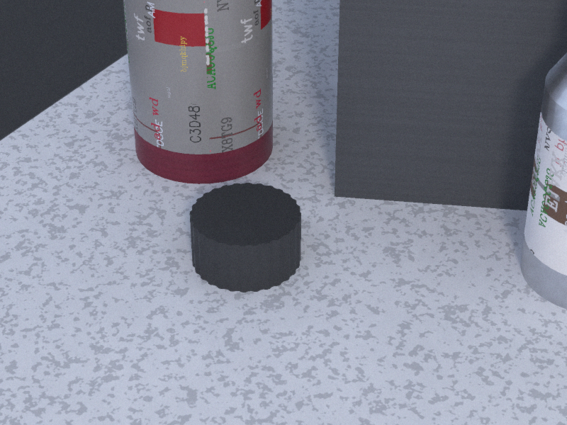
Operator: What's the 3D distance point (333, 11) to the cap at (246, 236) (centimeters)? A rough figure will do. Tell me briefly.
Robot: My estimate is 24 centimetres.
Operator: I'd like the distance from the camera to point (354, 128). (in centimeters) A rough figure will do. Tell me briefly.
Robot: Point (354, 128) sits about 50 centimetres away.
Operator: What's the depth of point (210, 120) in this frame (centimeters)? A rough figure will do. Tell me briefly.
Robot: Approximately 51 centimetres.
